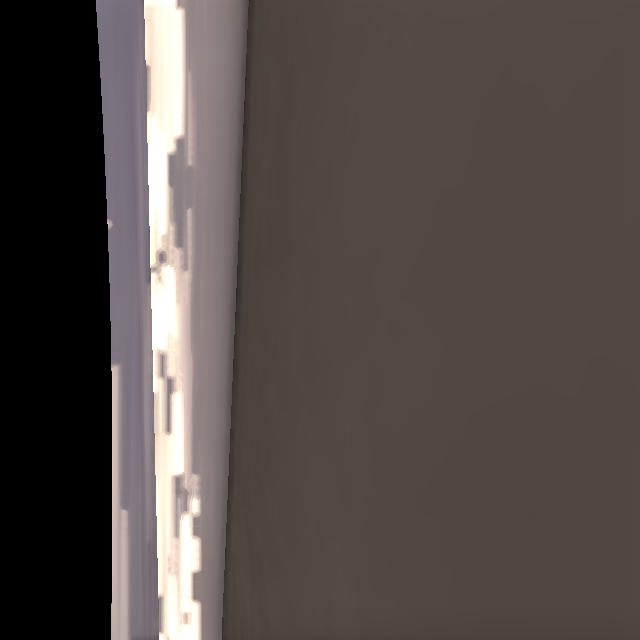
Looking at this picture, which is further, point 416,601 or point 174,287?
point 174,287

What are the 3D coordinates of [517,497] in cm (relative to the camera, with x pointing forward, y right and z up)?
(14.3, 5.7, -5.1)

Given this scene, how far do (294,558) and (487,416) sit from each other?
28.0 cm

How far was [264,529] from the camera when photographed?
1.585ft

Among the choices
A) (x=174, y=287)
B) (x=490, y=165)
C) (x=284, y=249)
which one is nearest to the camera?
(x=490, y=165)

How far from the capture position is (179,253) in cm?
57.5

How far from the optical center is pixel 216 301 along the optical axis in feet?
2.004

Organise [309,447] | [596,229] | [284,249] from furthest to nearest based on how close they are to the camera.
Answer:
[284,249]
[309,447]
[596,229]

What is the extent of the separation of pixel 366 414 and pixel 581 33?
17.5cm

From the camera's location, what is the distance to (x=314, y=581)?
13.05 inches

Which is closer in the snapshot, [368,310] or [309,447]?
[368,310]

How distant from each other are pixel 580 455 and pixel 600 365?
0.077 feet

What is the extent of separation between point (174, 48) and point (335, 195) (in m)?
0.335

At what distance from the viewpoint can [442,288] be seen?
0.178 metres

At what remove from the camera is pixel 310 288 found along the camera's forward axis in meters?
0.326

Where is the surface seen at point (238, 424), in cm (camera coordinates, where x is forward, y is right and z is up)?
(62.1, -10.2, -13.1)

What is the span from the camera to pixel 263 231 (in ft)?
1.503

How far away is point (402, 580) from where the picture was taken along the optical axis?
212 millimetres

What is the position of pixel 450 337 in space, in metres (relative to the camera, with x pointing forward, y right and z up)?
(0.173, 0.046, -0.006)

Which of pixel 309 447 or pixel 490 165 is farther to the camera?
pixel 309 447

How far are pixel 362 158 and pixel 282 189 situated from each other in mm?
157

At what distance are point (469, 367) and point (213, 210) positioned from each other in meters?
0.462

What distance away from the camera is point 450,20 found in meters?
0.169
